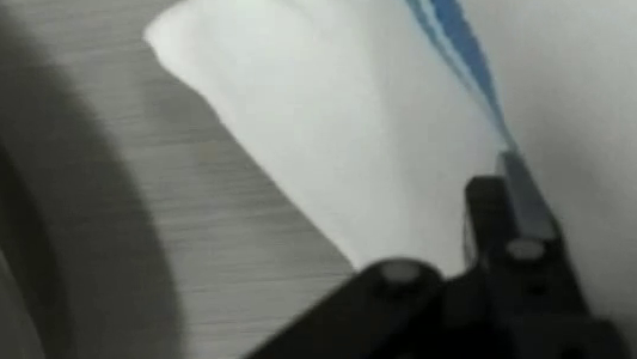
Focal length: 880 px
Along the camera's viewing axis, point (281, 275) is 28.0cm out.
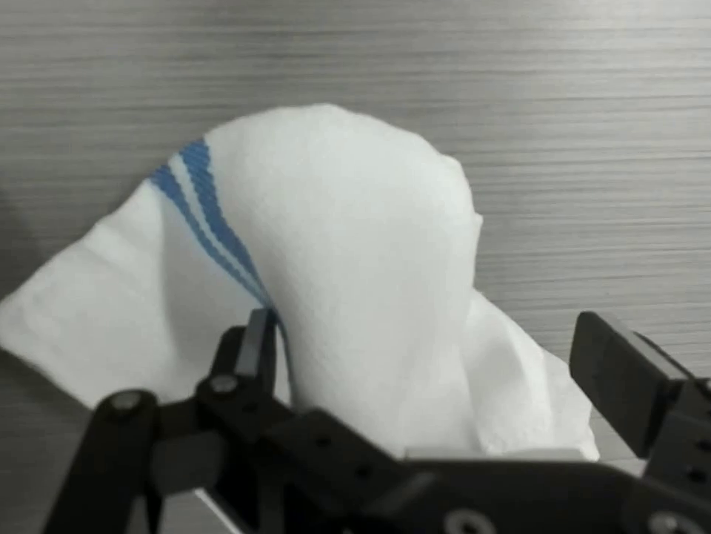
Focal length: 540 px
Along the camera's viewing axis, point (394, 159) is 14.8cm out.
